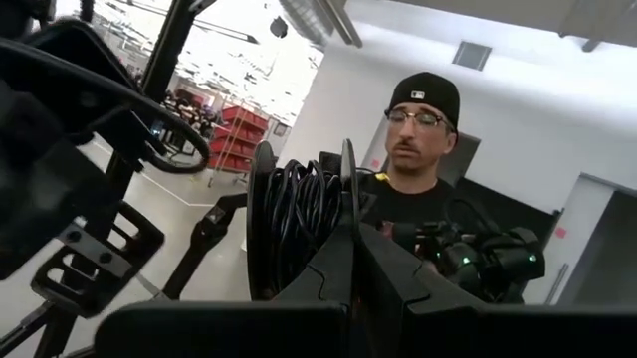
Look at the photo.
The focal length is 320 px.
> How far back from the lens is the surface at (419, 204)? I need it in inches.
29.5
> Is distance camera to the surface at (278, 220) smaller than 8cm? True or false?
false
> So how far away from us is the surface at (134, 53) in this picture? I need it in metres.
4.143
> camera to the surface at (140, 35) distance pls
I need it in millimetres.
4105
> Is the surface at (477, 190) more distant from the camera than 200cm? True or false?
true
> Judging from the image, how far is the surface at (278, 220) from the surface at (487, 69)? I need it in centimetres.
348.3
